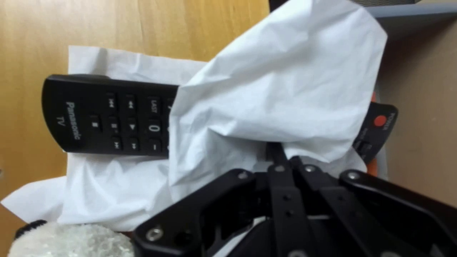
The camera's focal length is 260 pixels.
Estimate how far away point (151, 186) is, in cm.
17.0
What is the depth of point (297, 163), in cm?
13.5
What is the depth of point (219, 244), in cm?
10.7
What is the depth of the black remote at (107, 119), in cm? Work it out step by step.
Physical size ≈ 4.6 cm
Edge pixels: (106, 153), (110, 78)
Size in pixels = sqrt((110 - 106)^2 + (153 - 78)^2) = 75 px
Depth = focal length * physical size / size in pixels = 260 * 4.6 / 75 = 15.9 cm
